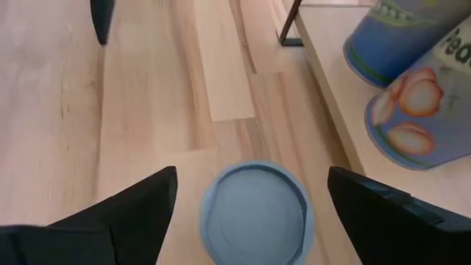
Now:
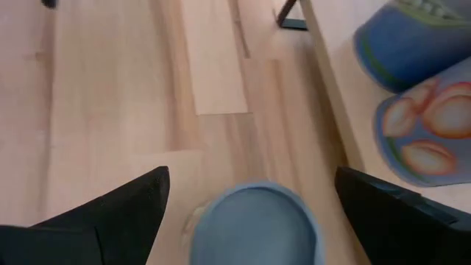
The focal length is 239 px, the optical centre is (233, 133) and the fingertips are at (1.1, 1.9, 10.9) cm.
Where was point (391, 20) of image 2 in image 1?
[370, 27]
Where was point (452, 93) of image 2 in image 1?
[418, 78]
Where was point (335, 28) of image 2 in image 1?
[326, 40]
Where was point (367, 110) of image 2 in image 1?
[358, 106]
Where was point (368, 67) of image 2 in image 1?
[358, 70]
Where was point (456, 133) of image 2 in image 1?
[425, 111]
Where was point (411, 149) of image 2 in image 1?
[396, 133]
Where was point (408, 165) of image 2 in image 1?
[396, 148]
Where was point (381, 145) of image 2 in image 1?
[372, 133]
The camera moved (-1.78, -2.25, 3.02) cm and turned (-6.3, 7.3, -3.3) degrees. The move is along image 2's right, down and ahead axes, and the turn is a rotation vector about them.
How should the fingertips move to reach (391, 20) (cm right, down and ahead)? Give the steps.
Same point in image 1: (370, 27)
Lens distortion: small
Without the rotation = (370, 27) rotated by (6.3, -7.3, 3.3) degrees = (344, 9)
Shift in x = 344 − 391 = -47 px
Pixels from centre = 344 − 233 = 111 px
Depth = (focal length × move right − pixels from centre × move ahead) / shift = (239 × (-1.78) − 111 × 3.02) / (-47) = (-425.42 − 335.22) / (-47) = -760.64 / (-47) = 16.2 cm
Right of the camera ≈ 10.9 cm
Down from the camera ≈ -7.8 cm
Offset = (right, down, depth) − fingertips = (10.9, -7.8, 16.2) − (1.1, 1.9, 10.9) = (9.8, -9.7, 5.3) cm
Would closing now pinch that exact spot? no
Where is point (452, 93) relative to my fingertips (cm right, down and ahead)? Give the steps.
Same point in image 1: (418, 78)
Lens distortion: small
Without the rotation = (418, 78) rotated by (6.3, -7.3, 3.3) degrees = (381, 65)
Shift in x = 381 − 452 = -71 px
Pixels from centre = 381 − 233 = 148 px
Depth = (focal length × move right − pixels from centre × move ahead) / shift = (239 × (-1.78) − 148 × 3.02) / (-71) = (-425.42 − 446.96) / (-71) = -872.38 / (-71) = 12.3 cm
Right of the camera = (x − centre x) × depth / focal length = (452 − 233) × 12.3 / 239 = 11.3 cm
Down from the camera = (y − centre y) × depth / focal length = (93 − 133) × 12.3 / 239 = -2.1 cm
Offset = (right, down, depth) − fingertips = (11.3, -2.1, 12.3) − (1.1, 1.9, 10.9) = (10.2, -4.0, 1.4) cm
Would closing now pinch that exact spot? no
